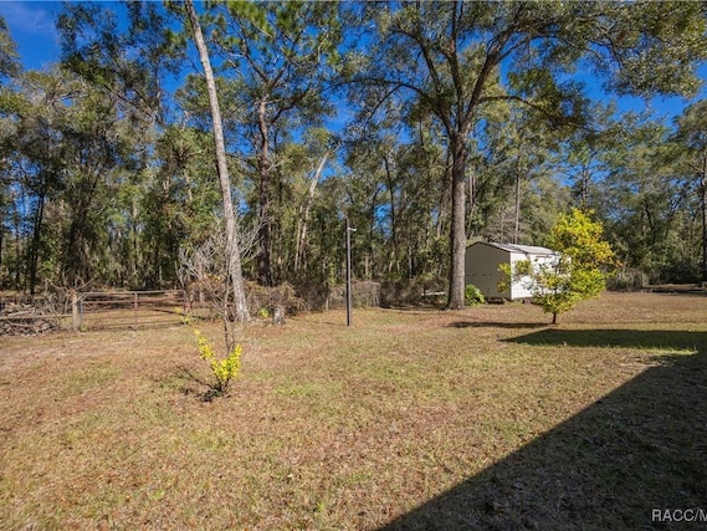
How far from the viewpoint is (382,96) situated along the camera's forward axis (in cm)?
1472

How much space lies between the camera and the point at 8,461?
3.16 meters

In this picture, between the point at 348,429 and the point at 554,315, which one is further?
the point at 554,315

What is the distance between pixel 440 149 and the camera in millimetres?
22418

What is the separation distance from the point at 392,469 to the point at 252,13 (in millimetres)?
14983

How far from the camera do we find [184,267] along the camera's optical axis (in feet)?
18.6

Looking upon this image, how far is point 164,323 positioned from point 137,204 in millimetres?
14020

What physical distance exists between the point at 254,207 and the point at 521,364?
22.9 m

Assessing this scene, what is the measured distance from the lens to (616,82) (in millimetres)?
11294

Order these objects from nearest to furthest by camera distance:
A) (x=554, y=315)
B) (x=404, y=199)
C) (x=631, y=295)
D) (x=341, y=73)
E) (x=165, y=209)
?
(x=554, y=315), (x=341, y=73), (x=165, y=209), (x=631, y=295), (x=404, y=199)

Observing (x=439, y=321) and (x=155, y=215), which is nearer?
(x=439, y=321)

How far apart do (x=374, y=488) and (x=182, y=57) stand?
1785 cm

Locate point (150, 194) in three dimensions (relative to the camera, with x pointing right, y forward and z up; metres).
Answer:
(-10.58, 17.90, 3.69)

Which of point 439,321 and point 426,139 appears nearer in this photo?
point 439,321

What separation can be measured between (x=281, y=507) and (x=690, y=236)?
46.8 metres

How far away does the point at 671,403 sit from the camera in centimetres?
408

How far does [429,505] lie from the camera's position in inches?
100

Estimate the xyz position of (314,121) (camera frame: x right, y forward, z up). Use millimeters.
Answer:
(-1834, 16374, 6807)

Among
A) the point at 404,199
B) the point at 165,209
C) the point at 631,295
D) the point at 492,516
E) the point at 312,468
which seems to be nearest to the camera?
the point at 492,516

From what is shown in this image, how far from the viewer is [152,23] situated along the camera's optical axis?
15027 mm

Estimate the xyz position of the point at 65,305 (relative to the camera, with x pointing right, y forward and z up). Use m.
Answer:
(-8.72, 10.31, -1.20)

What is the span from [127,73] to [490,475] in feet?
67.3

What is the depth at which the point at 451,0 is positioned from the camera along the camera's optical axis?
11838 millimetres
